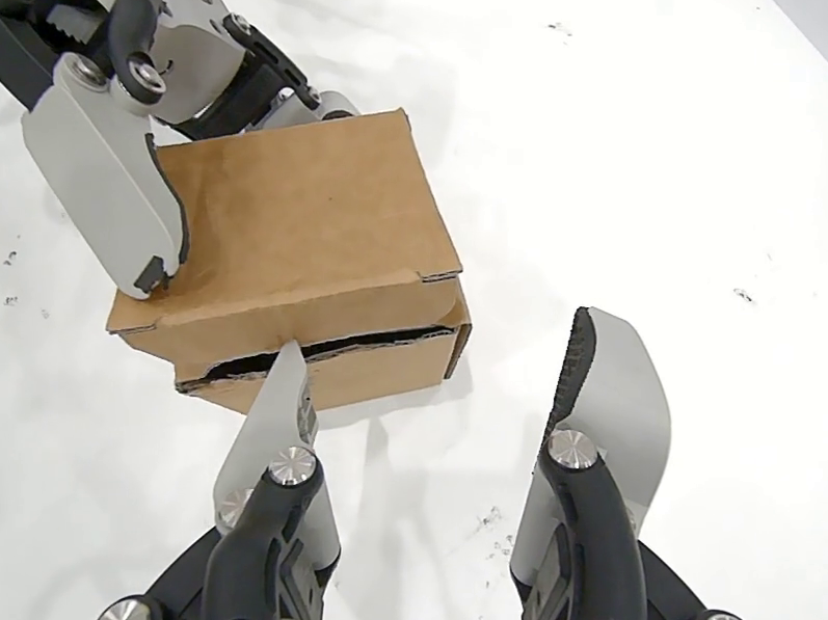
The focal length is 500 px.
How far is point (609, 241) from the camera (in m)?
0.247
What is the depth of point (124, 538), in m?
0.204
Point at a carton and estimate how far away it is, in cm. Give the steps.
Position in the image: (306, 255)
Endpoints: (114, 299), (452, 245)
Span in pixels = sqrt((452 - 114)^2 + (299 - 245)^2) = 342 px
Real span: about 8.0 cm
Depth = focal length * real span / span in pixels = 500 * 8.0 / 342 = 11.7 cm
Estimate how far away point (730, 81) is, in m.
0.274
